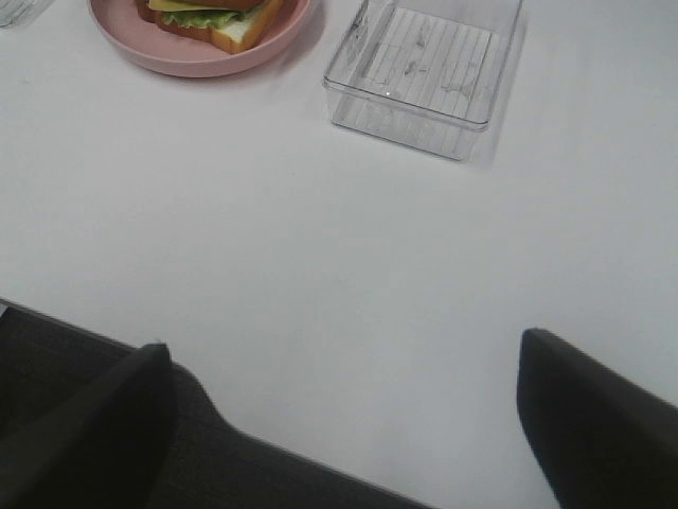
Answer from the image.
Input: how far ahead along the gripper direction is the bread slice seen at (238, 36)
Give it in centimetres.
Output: 38.8 cm
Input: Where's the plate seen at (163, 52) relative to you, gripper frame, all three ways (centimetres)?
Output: Left: 14.3 cm; up: 5.6 cm; forward: 38.9 cm
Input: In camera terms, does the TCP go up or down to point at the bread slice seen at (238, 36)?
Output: Up
